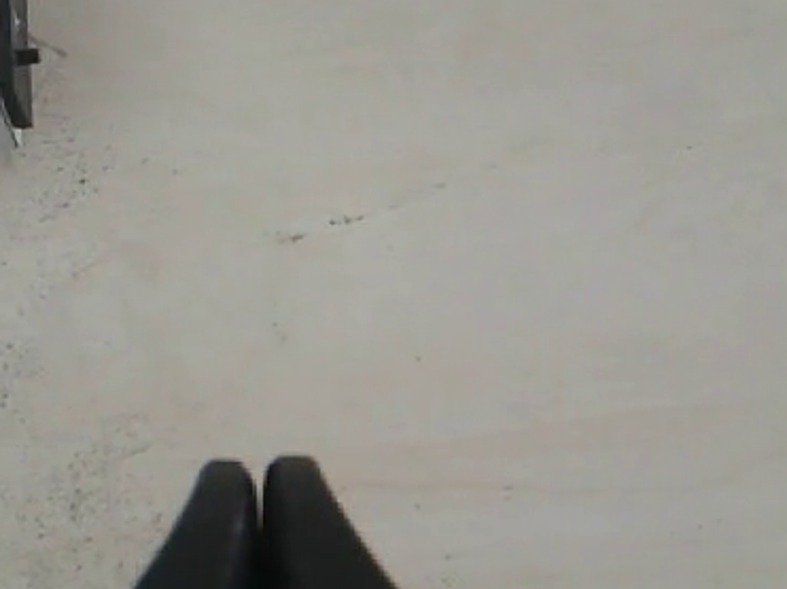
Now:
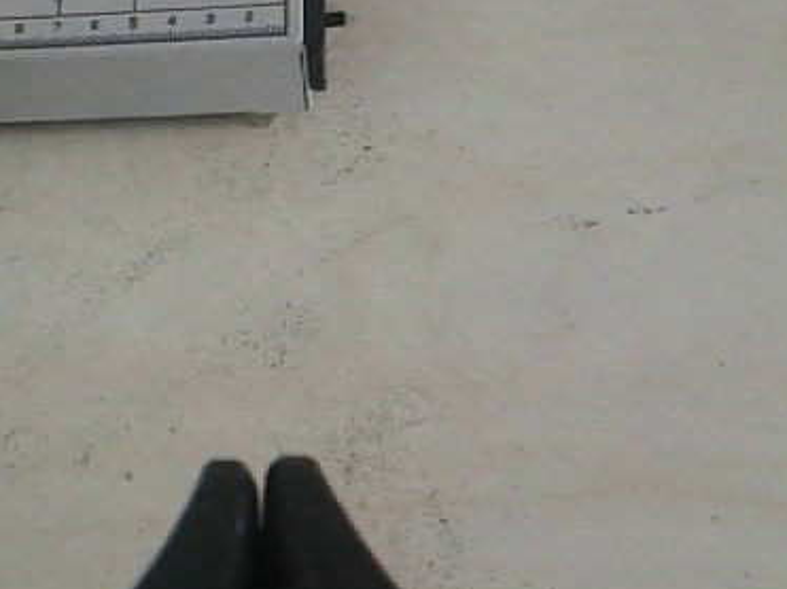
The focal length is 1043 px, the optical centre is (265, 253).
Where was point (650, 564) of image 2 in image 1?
hidden
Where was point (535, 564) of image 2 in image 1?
hidden
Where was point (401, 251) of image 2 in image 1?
[120, 280]
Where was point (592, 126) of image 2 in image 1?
[296, 143]
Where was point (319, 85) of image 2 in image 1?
[22, 123]
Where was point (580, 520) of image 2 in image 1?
hidden
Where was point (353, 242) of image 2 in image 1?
[71, 277]
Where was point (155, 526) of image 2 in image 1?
out of view
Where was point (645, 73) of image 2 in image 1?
[342, 88]
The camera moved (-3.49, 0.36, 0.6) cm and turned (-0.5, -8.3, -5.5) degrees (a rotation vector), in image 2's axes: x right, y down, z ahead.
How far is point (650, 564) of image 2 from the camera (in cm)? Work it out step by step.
In image 1: hidden, so can't triangulate
Depth by eye ≈ 23.6 cm
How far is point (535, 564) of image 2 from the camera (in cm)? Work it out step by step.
In image 1: hidden, so can't triangulate
Depth by eye ≈ 24.0 cm
